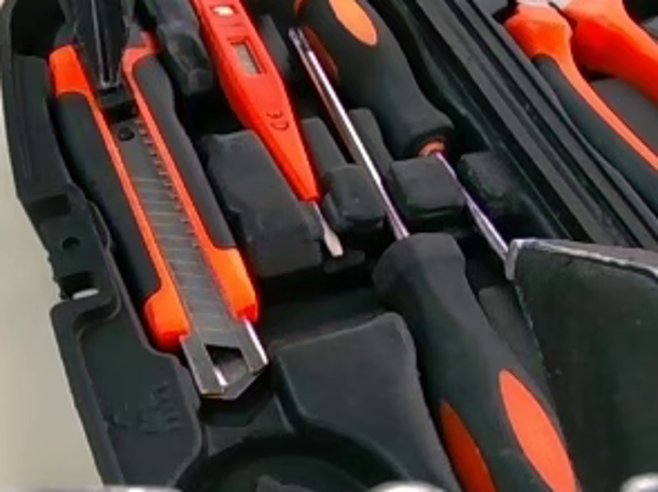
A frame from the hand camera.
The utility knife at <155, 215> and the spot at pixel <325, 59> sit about 3.4 inches from each other.
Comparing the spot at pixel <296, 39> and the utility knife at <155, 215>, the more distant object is the spot at pixel <296, 39>.
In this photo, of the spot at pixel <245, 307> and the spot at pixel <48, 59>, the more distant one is the spot at pixel <48, 59>.
